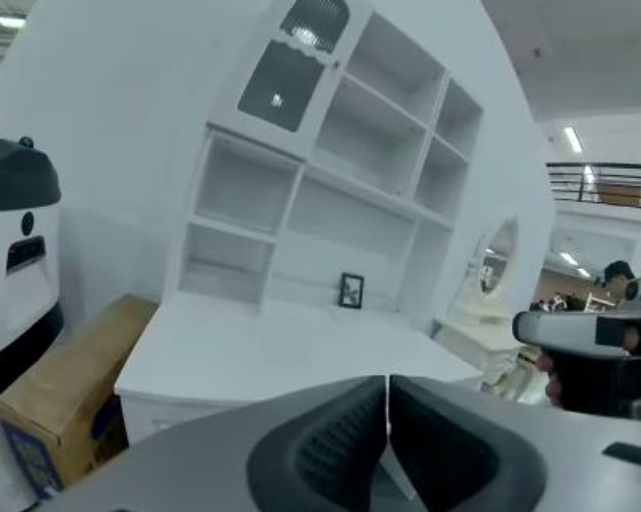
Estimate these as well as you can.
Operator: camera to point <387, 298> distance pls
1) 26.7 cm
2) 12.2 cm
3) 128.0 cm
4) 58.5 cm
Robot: 3
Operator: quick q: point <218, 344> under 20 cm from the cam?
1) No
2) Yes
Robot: 1
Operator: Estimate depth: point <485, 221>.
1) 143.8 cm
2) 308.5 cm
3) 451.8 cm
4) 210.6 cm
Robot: 1
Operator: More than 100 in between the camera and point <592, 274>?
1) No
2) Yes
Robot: 2
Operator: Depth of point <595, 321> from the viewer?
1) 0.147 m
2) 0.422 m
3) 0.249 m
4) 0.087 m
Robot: 4
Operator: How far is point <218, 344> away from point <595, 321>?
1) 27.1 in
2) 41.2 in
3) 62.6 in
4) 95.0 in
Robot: 1
